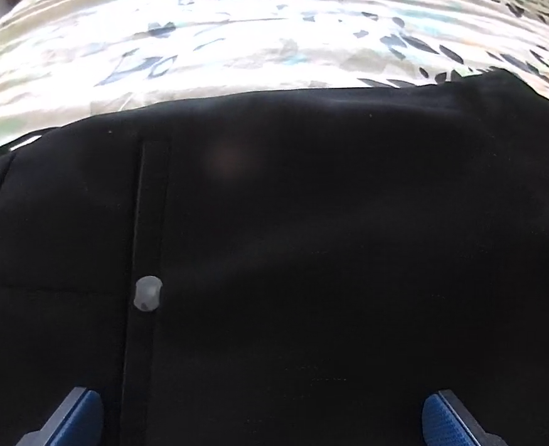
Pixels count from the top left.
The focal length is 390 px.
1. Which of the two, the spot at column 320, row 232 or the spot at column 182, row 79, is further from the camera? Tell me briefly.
That would be the spot at column 182, row 79.
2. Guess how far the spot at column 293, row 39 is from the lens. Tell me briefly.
The spot at column 293, row 39 sits about 288 millimeters away.
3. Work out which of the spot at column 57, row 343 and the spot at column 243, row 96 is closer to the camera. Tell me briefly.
Should be the spot at column 57, row 343.
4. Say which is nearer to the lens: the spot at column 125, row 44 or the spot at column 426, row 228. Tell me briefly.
the spot at column 426, row 228
